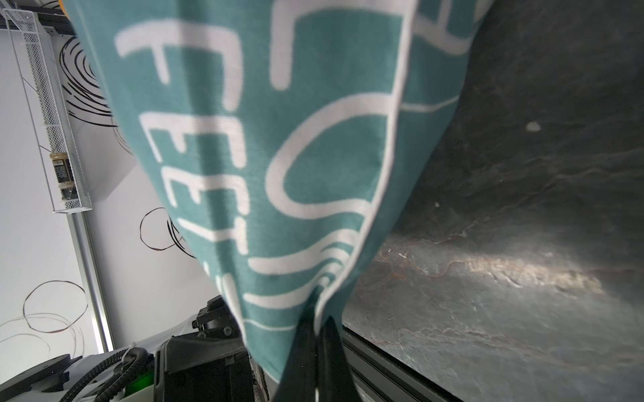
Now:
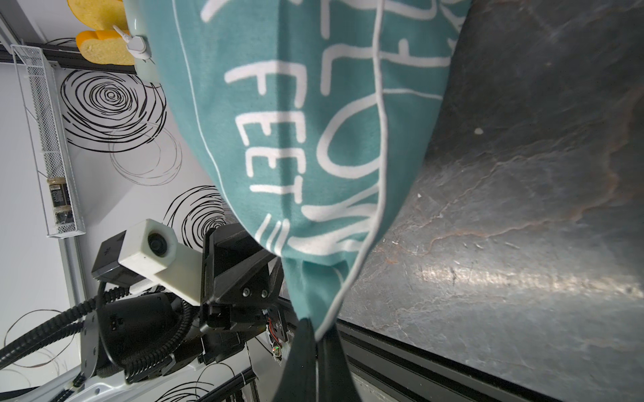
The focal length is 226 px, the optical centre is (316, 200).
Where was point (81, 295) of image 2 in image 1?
[92, 269]
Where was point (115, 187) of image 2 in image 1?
[120, 163]
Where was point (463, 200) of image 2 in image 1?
[498, 219]
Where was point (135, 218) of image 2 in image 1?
[140, 195]
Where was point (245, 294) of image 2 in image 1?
moved
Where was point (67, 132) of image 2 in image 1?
[69, 104]
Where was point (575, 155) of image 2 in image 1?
out of view
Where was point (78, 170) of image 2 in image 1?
[81, 144]
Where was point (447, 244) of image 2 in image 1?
[468, 270]
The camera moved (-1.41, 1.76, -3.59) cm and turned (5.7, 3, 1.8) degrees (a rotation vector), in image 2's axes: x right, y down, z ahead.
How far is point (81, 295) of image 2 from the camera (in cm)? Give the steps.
Match in image 1: (92, 269)
Lens distortion: small
With the camera's turn undone = (92, 269) rotated by (-5.7, -3, -1.8) degrees = (60, 307)
Parallax in x = 60 - 81 = -21 px
Pixels from centre = 60 - 316 = -256 px
Depth = (focal length * move right - pixels from centre * move ahead) / parallax = (226 * (-1.41) - (-256) * (-3.59)) / (-21) = (-318.66 - 919.04) / (-21) = -1237.7 / (-21) = 58.9 cm
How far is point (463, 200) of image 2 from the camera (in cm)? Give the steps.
Match in image 1: (498, 219)
Lens distortion: small
With the camera's turn undone = (498, 219) rotated by (-5.7, -3, -1.8) degrees = (482, 235)
Parallax in y = 235 - 200 = 35 px
Pixels from centre = 235 - 200 = 35 px
Depth = (focal length * move down - pixels from centre * move ahead) / parallax = (226 * 1.76 - 35 * (-3.59)) / 35 = (397.76 - (-125.65)) / 35 = 523.41 / 35 = 15.0 cm
